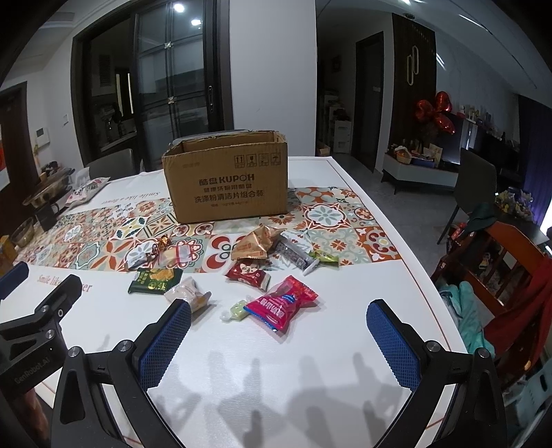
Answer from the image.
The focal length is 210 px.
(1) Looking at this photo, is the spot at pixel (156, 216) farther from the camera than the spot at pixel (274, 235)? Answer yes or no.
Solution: yes
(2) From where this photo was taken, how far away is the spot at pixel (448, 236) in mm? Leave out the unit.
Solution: 516
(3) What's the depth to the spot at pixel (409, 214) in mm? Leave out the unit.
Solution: 1831
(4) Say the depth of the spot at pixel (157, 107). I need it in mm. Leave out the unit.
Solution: 1281
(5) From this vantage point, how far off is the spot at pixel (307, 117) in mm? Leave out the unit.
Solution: 1371
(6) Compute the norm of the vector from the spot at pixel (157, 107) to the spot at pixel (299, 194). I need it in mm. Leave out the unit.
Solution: 1608
